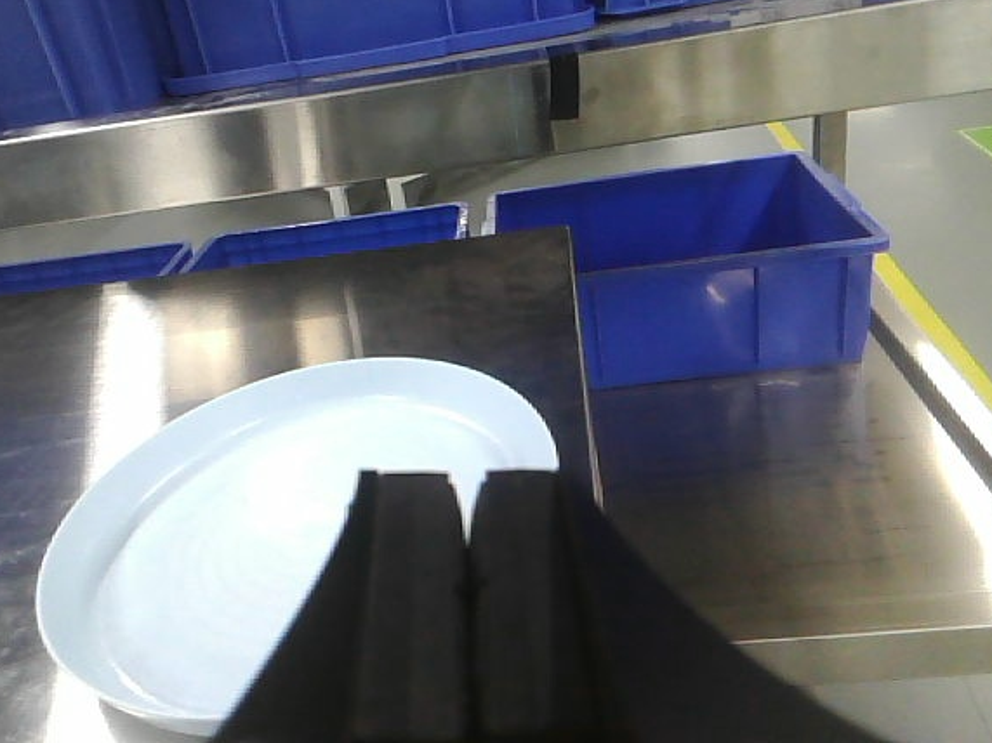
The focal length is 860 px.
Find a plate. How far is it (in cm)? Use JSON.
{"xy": [181, 565], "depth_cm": 31.8}
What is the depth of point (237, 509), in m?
0.341
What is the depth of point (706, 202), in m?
1.282
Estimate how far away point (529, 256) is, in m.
0.520
